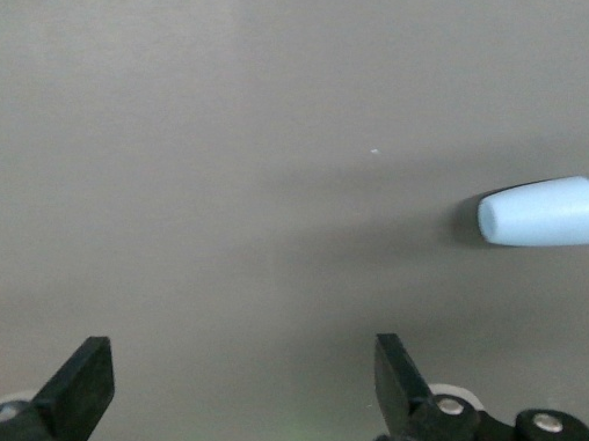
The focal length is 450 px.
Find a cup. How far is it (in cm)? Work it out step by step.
Pixel: (543, 211)
Edge pixels: (539, 181), (543, 245)
Apparent size = √((543 − 539)² + (245 − 181)²) = 64 px
True size ≈ 7.5 cm
Distance from the camera = focal length × true size / apparent size = 450 × 7.5 / 64 = 52.7 cm
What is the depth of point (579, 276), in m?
0.572
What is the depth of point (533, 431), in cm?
9.5
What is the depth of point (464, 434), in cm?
9.6
